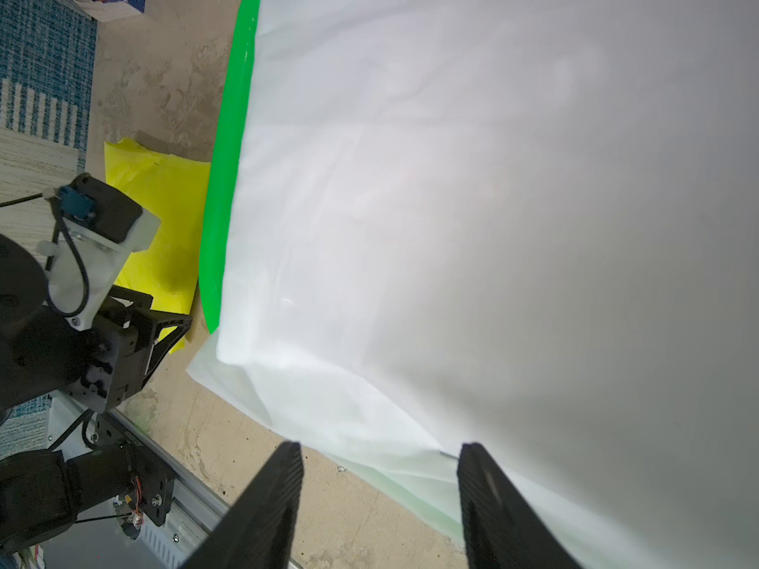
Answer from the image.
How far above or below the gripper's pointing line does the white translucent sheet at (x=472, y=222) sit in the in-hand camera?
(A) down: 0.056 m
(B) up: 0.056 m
B
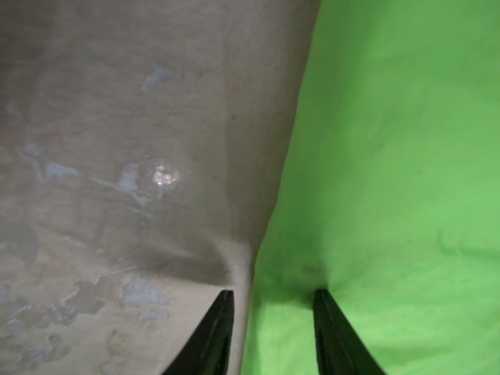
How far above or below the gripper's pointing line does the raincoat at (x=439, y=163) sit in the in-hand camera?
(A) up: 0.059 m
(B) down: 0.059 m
A
